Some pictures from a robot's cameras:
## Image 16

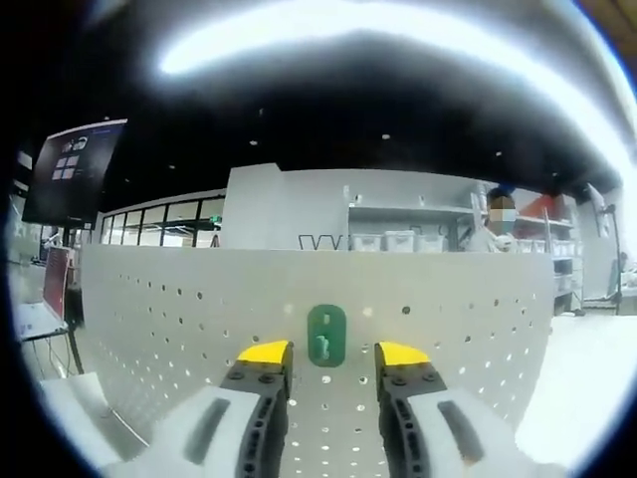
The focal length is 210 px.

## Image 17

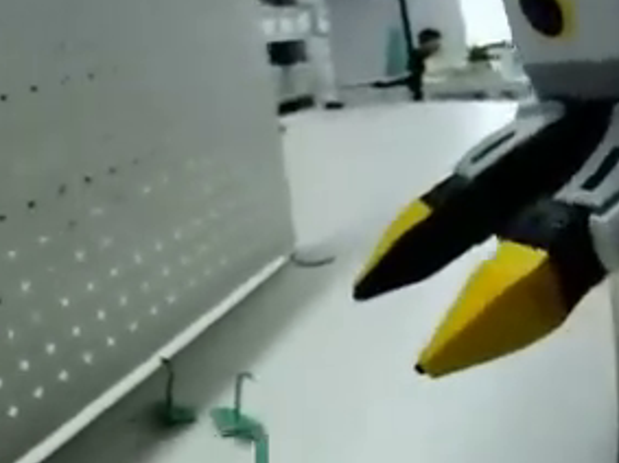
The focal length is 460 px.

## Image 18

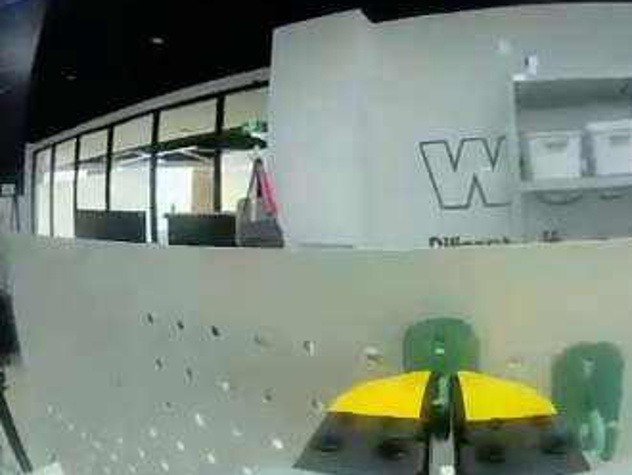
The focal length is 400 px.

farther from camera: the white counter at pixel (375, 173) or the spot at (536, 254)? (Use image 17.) The white counter at pixel (375, 173).
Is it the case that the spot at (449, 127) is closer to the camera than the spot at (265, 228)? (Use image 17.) No.
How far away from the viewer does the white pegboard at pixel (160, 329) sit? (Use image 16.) 0.14 m.
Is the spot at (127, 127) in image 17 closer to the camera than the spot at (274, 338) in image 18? No.
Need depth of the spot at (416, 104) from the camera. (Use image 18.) 2.49 m.
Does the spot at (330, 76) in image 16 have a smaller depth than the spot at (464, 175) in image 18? Yes.
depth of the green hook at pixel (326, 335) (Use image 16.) 0.13 m.
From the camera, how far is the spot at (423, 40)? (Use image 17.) 4.12 m.
